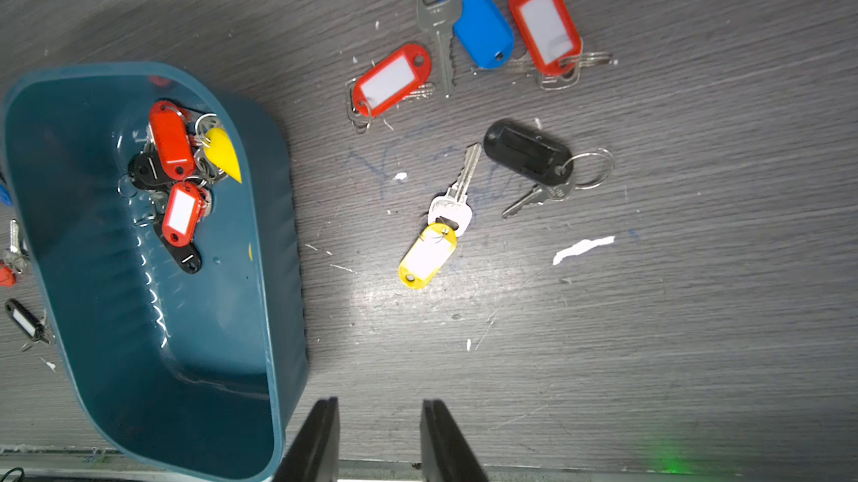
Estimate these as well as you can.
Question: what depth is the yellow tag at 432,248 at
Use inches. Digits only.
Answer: 8.5

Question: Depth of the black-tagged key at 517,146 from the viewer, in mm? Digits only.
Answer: 189

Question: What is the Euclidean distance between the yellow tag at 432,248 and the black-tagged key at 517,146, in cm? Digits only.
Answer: 7.5

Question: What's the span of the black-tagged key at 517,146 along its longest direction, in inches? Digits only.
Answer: 1.9

